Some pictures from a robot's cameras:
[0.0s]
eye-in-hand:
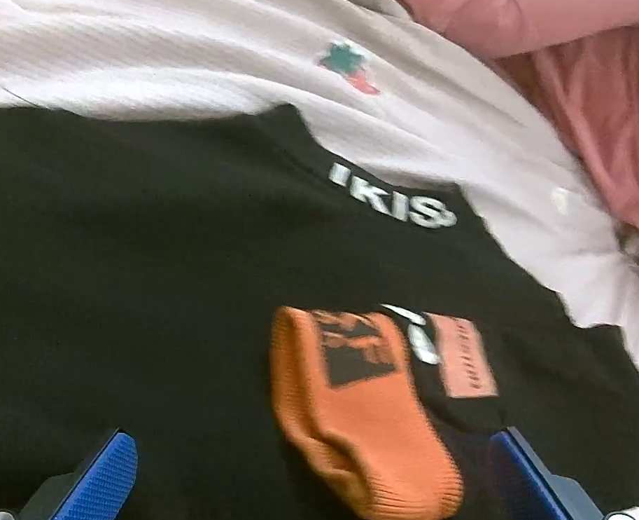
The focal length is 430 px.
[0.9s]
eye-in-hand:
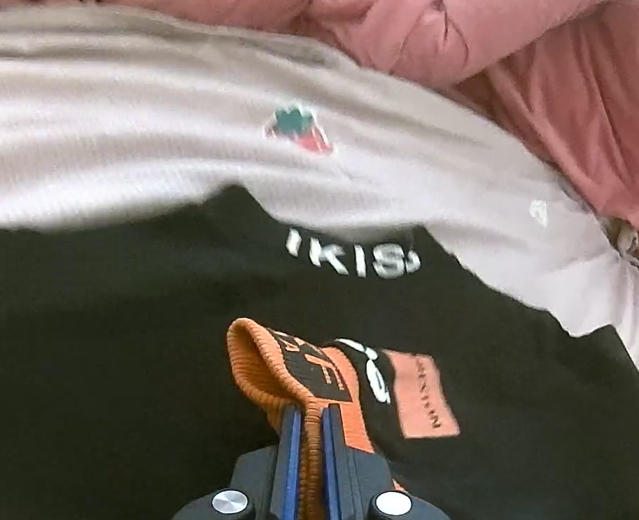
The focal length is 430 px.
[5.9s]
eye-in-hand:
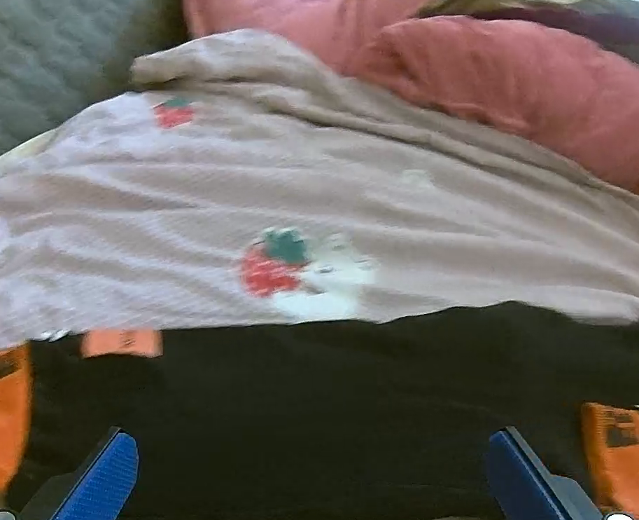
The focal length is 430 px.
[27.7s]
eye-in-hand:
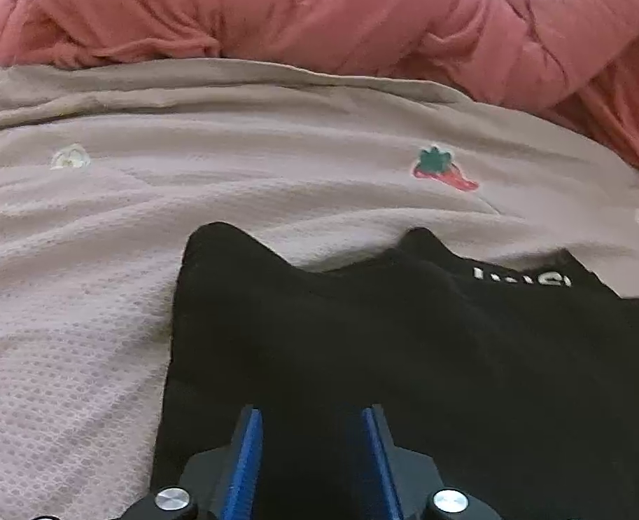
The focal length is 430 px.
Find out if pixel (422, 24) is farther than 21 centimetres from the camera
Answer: yes
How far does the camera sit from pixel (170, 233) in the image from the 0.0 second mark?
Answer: 15.5 centimetres
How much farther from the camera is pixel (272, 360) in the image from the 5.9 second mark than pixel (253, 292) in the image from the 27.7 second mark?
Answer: 3.1 centimetres
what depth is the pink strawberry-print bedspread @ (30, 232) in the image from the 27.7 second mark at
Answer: 22.4 centimetres
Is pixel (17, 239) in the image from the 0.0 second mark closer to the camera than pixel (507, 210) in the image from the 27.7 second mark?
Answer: yes
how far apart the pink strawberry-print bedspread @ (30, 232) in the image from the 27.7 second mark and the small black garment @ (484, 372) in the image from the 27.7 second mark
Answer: 27.5 centimetres
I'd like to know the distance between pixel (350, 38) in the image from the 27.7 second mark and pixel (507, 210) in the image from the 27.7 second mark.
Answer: 22.7 centimetres
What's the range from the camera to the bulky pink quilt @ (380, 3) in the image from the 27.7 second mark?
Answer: 38.4 centimetres
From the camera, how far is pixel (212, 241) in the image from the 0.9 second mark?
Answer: 21.5 centimetres
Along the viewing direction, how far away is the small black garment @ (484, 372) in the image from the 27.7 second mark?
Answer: 20.3 centimetres
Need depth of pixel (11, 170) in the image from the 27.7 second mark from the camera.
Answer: 27.2 centimetres
